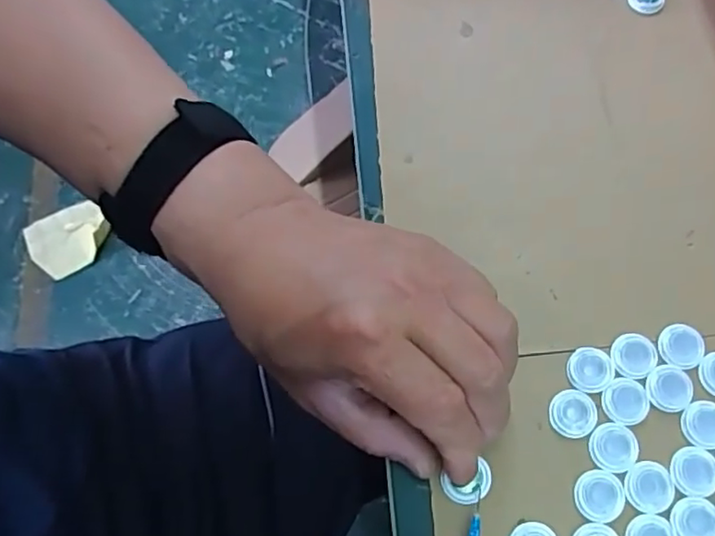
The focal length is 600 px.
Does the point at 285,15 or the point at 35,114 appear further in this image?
the point at 285,15

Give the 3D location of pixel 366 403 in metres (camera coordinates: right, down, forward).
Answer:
(0.005, 0.062, 0.275)

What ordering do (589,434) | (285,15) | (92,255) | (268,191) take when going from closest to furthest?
(589,434)
(268,191)
(92,255)
(285,15)

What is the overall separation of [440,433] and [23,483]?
0.763 feet

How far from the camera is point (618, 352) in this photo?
280 millimetres

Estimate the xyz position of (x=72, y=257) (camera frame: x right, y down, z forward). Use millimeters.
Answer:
(-504, -16, 1213)

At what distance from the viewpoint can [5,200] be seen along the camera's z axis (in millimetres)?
1306

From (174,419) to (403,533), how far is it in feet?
0.700

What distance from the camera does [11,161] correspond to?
1336mm

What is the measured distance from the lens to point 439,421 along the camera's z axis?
237mm

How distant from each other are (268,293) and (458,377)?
8.7 centimetres

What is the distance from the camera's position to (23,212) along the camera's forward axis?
50.70 inches

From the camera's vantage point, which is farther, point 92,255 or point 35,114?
point 92,255

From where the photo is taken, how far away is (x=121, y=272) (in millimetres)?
1199

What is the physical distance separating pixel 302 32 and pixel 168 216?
1207mm

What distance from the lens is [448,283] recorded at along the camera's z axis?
0.836 ft

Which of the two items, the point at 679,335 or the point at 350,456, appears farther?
the point at 350,456

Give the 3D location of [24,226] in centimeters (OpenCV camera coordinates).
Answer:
(-61.1, -7.5, 127.7)

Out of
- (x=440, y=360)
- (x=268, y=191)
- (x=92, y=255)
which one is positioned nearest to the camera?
(x=440, y=360)

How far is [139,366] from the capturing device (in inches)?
18.63

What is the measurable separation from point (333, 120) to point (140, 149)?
2.385 feet

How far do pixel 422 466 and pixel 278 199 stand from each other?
13.9cm

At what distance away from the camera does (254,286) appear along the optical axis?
0.879ft
